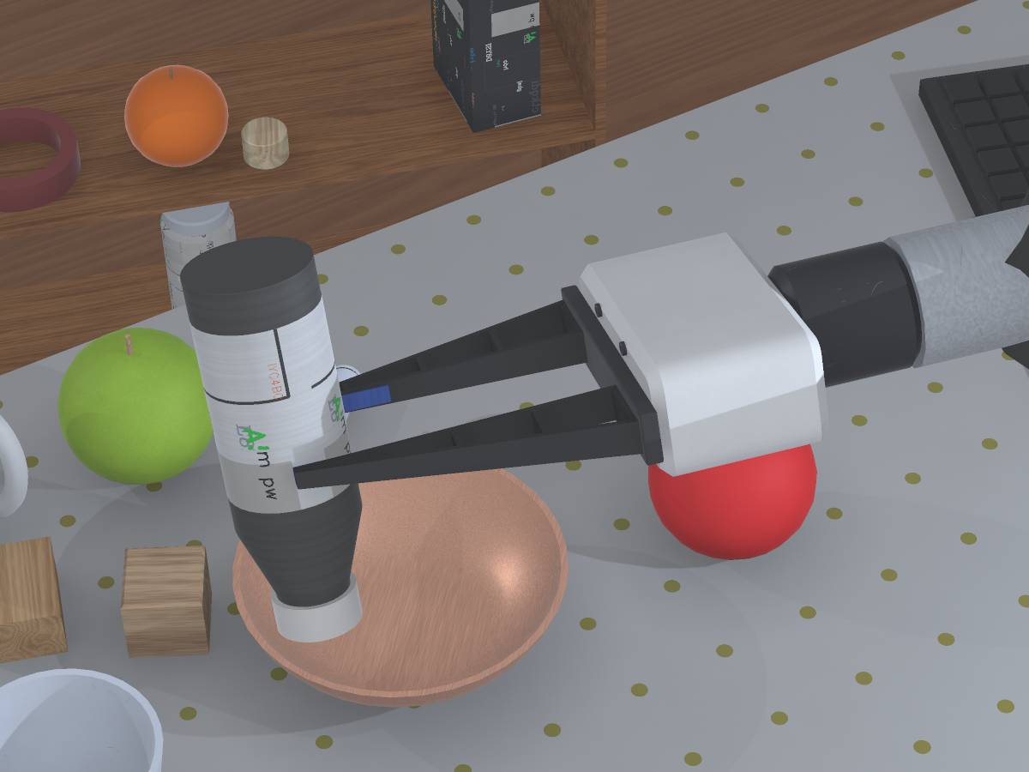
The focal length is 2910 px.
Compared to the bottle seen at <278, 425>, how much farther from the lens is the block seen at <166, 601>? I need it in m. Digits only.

0.26

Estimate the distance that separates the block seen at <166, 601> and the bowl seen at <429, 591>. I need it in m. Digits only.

0.12

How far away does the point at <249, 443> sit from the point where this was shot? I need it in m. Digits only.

0.96

